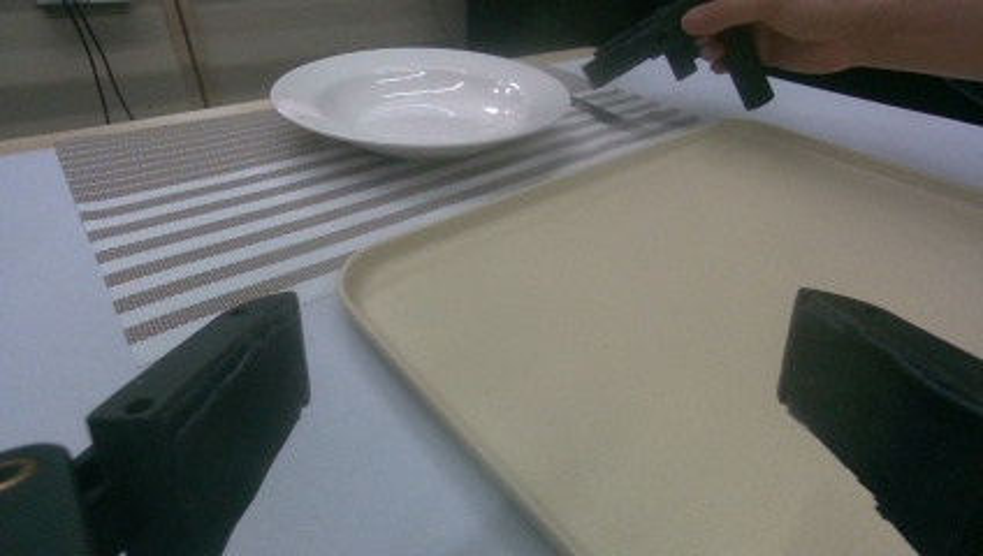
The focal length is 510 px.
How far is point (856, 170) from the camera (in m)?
0.366
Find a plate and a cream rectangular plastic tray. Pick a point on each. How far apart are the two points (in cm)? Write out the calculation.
Plate: at (418, 103), depth ≈ 42.0 cm
Cream rectangular plastic tray: at (576, 313), depth ≈ 22.6 cm
Gap across the image ≈ 19.0 cm
Depth gap = 42.0 − 22.6 = 19.4 cm
Total distance = √(gap across the image² + depth gap²) = √(19.0² + 19.4²) = 27.2 cm
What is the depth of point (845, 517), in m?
0.156
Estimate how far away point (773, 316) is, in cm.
23.3
